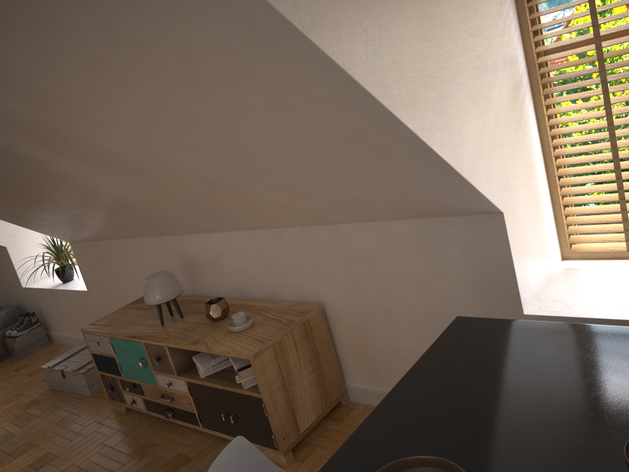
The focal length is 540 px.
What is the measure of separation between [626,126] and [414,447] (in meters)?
1.94

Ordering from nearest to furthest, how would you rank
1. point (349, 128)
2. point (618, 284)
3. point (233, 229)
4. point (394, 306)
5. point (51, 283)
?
point (349, 128)
point (618, 284)
point (394, 306)
point (233, 229)
point (51, 283)

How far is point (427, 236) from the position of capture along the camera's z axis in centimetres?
250

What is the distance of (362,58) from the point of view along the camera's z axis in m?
1.55

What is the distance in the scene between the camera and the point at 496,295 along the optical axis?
2.38 m

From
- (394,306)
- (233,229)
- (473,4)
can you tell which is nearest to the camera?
(473,4)

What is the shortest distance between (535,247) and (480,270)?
31 centimetres

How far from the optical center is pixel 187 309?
357 cm

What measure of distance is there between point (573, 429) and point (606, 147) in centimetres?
165

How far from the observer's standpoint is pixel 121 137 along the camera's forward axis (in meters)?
2.23

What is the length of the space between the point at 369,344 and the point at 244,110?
1.64 metres

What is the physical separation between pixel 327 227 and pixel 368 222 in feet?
0.88

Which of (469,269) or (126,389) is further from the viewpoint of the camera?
(126,389)

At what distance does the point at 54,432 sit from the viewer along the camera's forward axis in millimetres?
3778

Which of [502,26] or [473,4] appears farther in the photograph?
[502,26]

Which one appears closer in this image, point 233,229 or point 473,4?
point 473,4

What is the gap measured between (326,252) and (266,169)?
2.63 feet

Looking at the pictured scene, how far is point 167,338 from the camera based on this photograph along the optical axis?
314 cm

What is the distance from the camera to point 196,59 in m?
1.56

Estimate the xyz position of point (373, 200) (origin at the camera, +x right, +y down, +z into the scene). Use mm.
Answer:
(257, -53, 2388)

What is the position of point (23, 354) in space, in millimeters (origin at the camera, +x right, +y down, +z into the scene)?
(-2946, 1438, 5513)

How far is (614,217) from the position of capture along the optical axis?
2519 millimetres

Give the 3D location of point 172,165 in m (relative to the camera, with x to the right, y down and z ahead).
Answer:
(-0.64, -0.21, 2.43)
